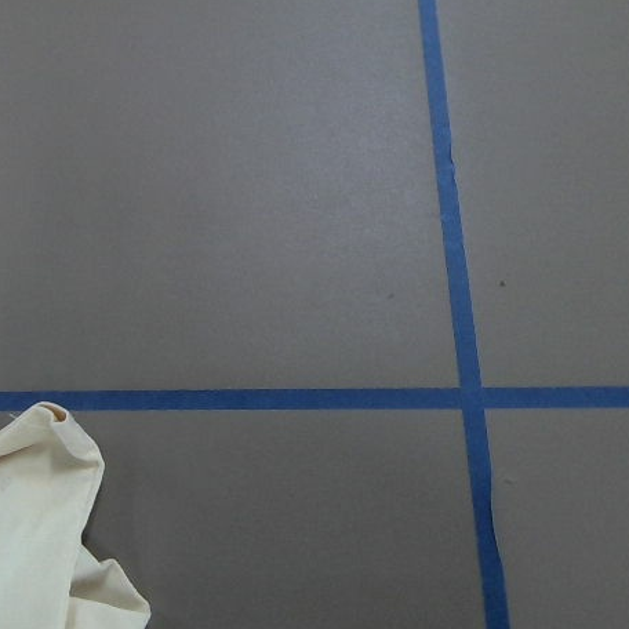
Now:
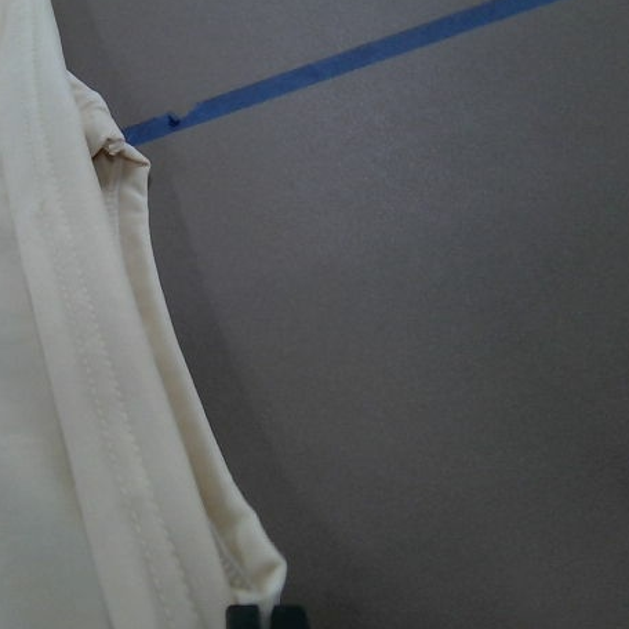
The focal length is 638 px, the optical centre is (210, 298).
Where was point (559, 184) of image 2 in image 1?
[152, 567]
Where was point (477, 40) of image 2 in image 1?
[161, 420]
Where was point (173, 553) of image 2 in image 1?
out of view
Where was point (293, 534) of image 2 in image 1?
out of view
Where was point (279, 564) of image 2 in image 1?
out of view
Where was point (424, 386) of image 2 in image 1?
out of view
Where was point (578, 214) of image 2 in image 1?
[152, 597]
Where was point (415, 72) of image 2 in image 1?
[109, 429]
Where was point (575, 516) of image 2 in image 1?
out of view
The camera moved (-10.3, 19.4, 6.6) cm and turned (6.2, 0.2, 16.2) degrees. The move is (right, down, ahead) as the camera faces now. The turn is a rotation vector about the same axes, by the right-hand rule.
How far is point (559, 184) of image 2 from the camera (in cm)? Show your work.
Match in image 1: (152, 567)
Lens distortion: small
With the camera's turn undone = (152, 567) rotated by (-6.2, -0.2, -16.2) degrees = (238, 658)
Parallax in y = 658 − 184 = 474 px
Pixels from centre = 658 − 298 = 360 px
Depth = (focal length × move down − pixels from centre × move ahead) / parallax = (638 × 19.4 − 360 × 6.6) / 474 = (12377.2 − 2376) / 474 = 10001.2 / 474 = 21.1 cm
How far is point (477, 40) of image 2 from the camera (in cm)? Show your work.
Match in image 1: (161, 420)
Lens distortion: small
With the camera's turn undone = (161, 420) rotated by (-6.2, -0.2, -16.2) degrees = (204, 502)
Parallax in y = 502 − 40 = 462 px
Pixels from centre = 502 − 298 = 204 px
Depth = (focal length × move down − pixels from centre × move ahead) / parallax = (638 × 19.4 − 204 × 6.6) / 462 = (12377.2 − 1346.4) / 462 = 11030.8 / 462 = 23.9 cm
